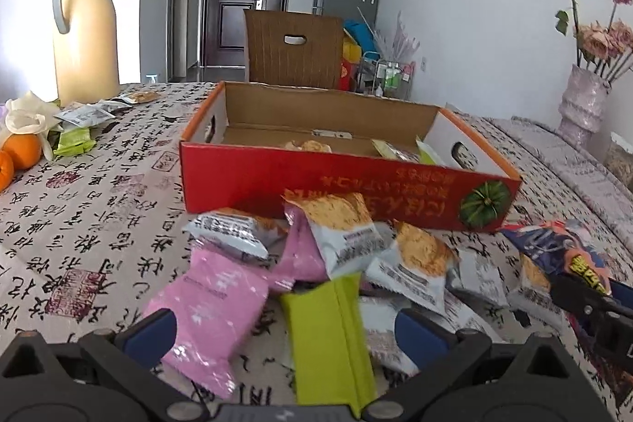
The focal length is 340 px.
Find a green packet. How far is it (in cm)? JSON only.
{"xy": [333, 371], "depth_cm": 16.2}
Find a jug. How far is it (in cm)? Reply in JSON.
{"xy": [84, 36], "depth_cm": 49.0}
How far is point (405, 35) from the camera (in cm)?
203.0
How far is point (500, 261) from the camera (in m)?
0.292
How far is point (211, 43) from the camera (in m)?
4.212
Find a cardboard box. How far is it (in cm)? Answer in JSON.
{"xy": [237, 162], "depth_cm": 27.3}
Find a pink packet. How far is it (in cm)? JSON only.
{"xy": [216, 301], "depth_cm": 19.9}
